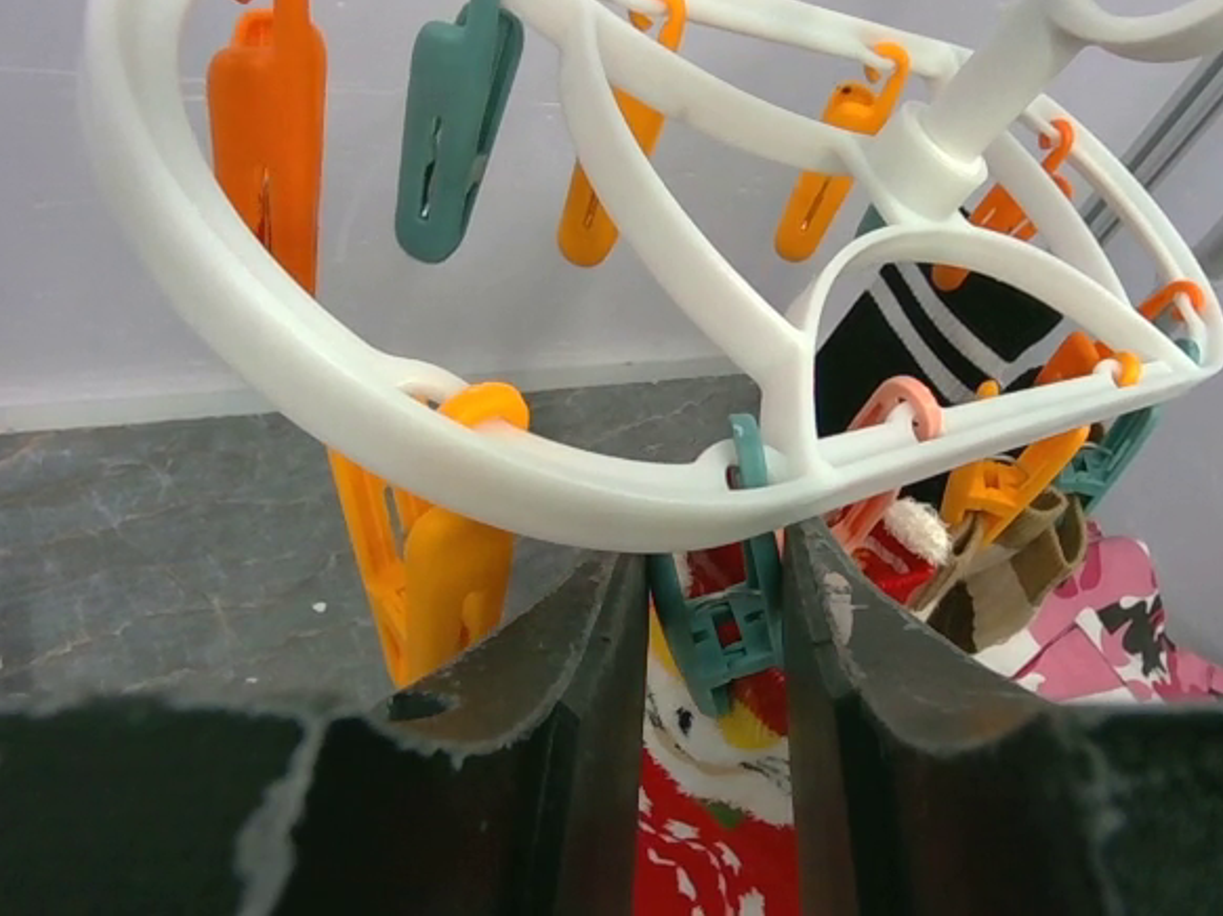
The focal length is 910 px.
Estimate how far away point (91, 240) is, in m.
0.503
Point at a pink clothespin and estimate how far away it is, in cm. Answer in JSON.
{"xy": [902, 396], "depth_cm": 15.4}
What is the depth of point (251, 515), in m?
0.570
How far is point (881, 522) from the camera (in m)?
0.209
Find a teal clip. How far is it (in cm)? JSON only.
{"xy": [469, 49], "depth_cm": 17.2}
